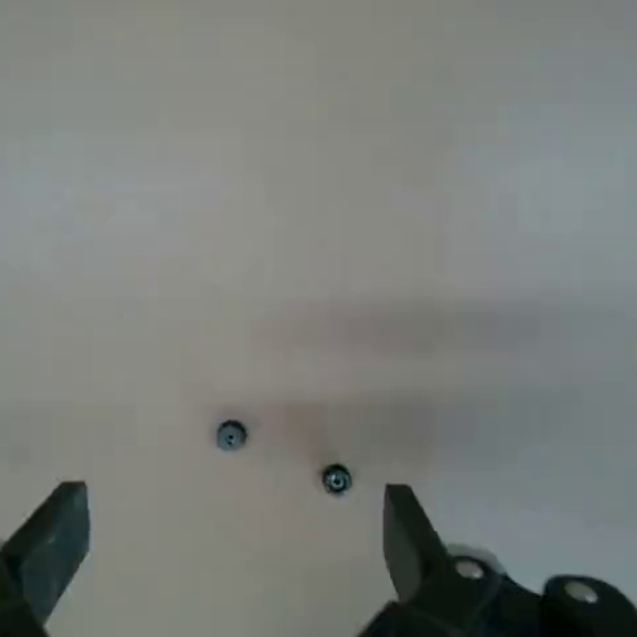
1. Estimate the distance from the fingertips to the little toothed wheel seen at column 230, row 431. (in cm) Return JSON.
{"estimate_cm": 22.0}
